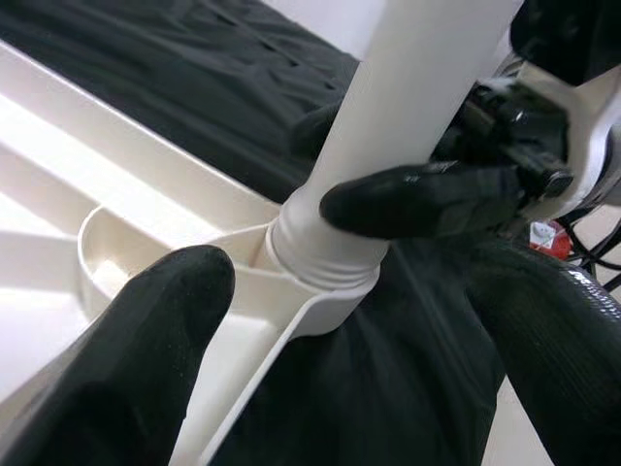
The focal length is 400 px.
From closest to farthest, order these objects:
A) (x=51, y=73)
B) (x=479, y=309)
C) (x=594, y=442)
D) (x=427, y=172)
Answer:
(x=594, y=442) < (x=479, y=309) < (x=427, y=172) < (x=51, y=73)

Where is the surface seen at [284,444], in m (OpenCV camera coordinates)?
(-0.010, 0.073, 0.136)

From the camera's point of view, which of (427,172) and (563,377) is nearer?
(563,377)

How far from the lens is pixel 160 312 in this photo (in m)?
0.066

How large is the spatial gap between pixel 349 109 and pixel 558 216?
9.6 centimetres

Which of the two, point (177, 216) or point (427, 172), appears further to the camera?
point (177, 216)

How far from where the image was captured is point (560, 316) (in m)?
0.068

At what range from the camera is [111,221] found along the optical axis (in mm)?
160

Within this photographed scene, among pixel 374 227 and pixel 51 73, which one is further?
pixel 51 73

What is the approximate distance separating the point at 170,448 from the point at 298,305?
0.093 meters

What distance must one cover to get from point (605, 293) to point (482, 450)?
131 millimetres

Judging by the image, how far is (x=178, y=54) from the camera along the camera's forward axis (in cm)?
32.5

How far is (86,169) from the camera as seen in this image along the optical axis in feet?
0.671

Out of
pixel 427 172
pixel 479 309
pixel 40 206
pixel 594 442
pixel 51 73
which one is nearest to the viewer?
pixel 594 442

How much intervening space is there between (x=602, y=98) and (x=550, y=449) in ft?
0.393

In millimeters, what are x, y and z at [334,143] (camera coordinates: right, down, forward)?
(7, -31, 138)

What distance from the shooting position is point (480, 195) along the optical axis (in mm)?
123

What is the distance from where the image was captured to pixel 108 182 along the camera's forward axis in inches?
8.02

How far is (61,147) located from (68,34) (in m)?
0.129

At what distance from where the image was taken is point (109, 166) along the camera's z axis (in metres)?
0.213

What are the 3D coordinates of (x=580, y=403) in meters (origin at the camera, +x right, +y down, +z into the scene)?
(0.041, 0.026, 0.060)

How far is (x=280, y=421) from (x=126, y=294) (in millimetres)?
94

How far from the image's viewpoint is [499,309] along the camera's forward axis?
3.25 inches
